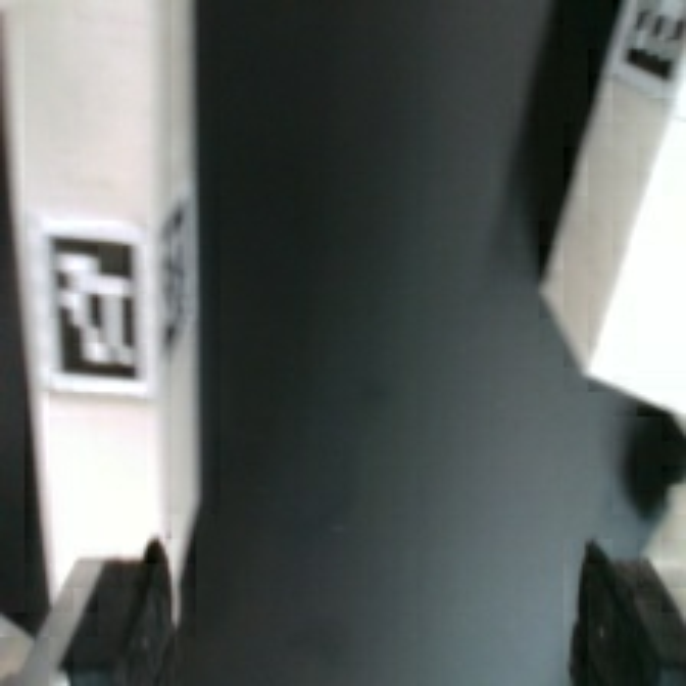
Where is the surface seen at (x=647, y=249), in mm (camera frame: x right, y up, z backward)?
(70, 12, -114)

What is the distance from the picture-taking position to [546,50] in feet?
0.432

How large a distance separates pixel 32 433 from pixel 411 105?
5.18 inches

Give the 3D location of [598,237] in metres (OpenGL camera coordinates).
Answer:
(0.065, 0.015, -0.125)

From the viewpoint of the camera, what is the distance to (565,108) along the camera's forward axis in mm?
136

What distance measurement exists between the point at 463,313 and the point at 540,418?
0.035 m

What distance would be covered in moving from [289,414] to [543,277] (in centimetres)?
8.3

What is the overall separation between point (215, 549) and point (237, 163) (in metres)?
0.077

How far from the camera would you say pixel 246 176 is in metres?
0.137

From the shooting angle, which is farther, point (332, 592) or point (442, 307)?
point (332, 592)

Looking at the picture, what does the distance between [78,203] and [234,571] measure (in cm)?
9.2

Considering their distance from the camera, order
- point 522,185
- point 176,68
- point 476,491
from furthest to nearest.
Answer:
point 476,491 > point 522,185 > point 176,68

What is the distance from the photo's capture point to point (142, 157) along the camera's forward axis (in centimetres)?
10.4

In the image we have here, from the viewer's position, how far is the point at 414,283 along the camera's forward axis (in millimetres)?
147

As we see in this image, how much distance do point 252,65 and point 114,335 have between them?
0.053 meters

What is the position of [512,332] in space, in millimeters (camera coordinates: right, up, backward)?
(52, 1, -152)

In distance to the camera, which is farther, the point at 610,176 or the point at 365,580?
the point at 365,580

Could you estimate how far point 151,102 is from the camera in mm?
102

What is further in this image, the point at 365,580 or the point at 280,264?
the point at 365,580

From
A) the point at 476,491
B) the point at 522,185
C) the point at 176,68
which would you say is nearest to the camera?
the point at 176,68

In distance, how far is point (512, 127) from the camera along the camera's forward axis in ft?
0.448

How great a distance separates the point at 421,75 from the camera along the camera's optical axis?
132 millimetres

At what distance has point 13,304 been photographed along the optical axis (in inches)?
5.68
